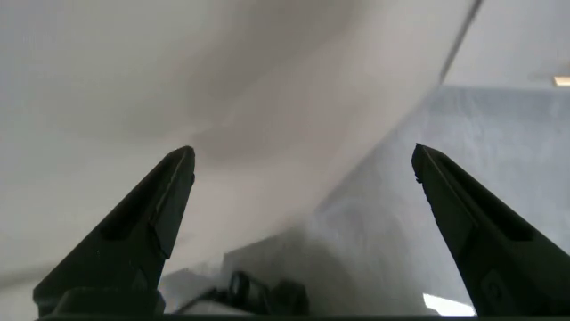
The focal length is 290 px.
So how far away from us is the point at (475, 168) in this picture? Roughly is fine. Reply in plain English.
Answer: Its depth is about 61 cm.
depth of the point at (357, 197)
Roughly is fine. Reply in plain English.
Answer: The depth is 69 cm.
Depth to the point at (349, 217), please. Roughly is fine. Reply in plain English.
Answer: Estimated at 69 cm.
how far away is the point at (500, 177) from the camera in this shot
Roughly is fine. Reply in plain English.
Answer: Approximately 60 cm.
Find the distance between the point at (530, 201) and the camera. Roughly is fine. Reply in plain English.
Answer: It's about 58 cm away.
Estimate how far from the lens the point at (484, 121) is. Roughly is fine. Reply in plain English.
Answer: It's about 61 cm away.
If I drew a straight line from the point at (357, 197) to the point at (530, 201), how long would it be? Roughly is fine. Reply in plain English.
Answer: That's roughly 34 cm.
